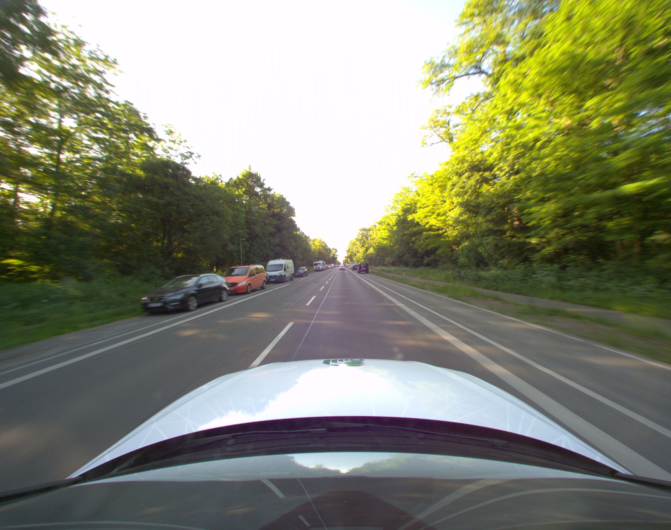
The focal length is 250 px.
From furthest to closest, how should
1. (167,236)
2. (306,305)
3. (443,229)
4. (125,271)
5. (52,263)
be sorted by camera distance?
(443,229), (167,236), (125,271), (52,263), (306,305)

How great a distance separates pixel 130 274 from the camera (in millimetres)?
18044

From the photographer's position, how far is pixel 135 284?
15620 mm

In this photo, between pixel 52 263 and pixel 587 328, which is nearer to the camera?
pixel 587 328

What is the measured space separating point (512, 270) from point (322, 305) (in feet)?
37.5

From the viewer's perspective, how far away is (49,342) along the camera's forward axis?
6.18 metres

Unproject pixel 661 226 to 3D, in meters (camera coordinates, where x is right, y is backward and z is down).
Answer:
(11.91, -9.32, -1.35)

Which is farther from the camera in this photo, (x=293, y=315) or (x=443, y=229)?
(x=443, y=229)

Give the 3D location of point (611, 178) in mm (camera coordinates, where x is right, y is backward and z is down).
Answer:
(11524, -10675, -3552)

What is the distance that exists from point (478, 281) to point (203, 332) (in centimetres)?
1685

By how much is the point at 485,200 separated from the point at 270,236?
38689 mm

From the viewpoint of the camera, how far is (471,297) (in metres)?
11.8

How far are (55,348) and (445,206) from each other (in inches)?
1122

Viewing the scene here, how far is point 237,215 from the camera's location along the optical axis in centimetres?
2986

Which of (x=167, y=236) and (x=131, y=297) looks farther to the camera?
(x=167, y=236)

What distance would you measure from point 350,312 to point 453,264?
74.6 feet

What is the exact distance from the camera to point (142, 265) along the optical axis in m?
18.7

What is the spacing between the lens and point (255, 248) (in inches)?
1406

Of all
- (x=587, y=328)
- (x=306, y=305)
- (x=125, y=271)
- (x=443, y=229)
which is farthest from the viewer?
(x=443, y=229)

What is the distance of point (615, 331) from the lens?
572 cm

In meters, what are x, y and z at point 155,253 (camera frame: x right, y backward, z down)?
(-12.93, -17.58, -0.68)

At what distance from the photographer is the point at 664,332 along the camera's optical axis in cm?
562

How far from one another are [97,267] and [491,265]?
2457 centimetres
